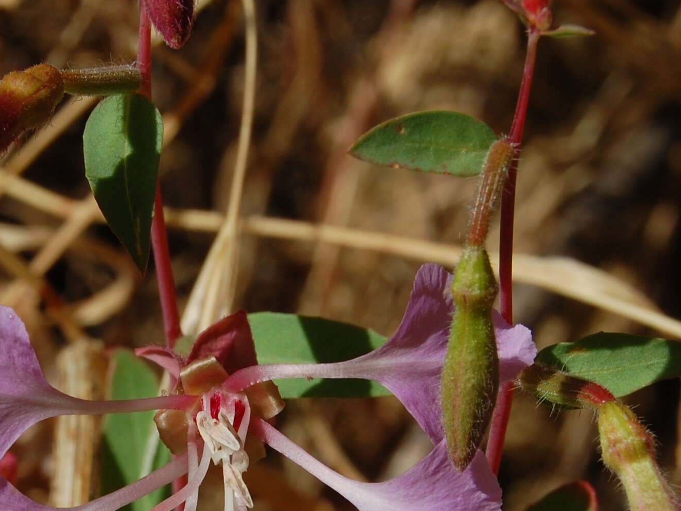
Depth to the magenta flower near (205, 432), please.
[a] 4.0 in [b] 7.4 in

a

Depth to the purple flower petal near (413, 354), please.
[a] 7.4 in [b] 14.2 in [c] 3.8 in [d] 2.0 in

c

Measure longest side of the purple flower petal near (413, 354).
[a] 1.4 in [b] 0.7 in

b

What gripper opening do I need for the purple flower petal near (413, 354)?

0.4 in

